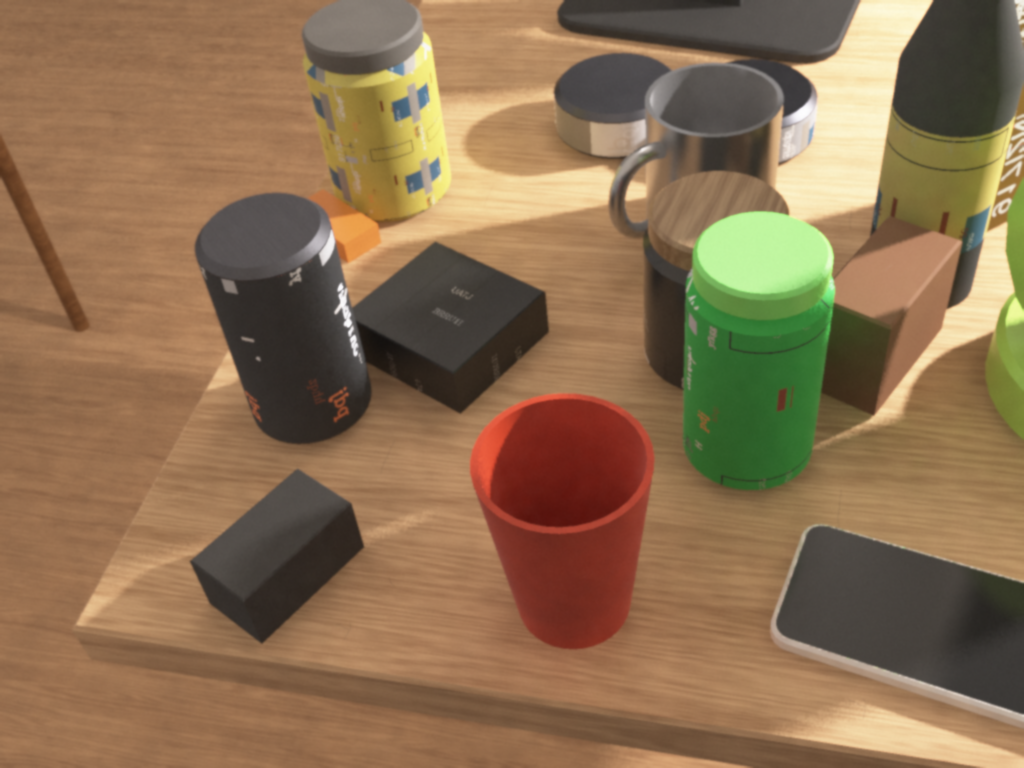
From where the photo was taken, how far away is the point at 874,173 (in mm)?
748

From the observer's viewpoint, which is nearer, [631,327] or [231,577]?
[231,577]

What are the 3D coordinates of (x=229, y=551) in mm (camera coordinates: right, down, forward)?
(-129, 76, 534)

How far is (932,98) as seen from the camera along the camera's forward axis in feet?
1.855

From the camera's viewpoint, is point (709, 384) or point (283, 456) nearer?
point (709, 384)

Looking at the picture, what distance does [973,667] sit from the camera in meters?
0.490

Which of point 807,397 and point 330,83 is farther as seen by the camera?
point 330,83

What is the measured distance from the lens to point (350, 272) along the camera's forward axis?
72.5 centimetres

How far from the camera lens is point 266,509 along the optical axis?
549mm

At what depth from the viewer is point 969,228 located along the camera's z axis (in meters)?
0.615

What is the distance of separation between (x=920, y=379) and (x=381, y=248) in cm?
33.2

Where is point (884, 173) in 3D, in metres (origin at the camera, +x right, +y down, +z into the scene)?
(0.198, -0.112, 0.621)

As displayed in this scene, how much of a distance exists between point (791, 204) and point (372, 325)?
280 millimetres

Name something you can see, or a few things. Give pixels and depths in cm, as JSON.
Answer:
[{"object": "block", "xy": [887, 311], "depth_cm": 56.6}, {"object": "can", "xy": [605, 103], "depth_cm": 76.9}]

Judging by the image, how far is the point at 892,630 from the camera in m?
0.506

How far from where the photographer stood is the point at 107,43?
111.02 inches

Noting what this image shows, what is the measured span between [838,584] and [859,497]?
0.197ft

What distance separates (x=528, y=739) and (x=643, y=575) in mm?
967
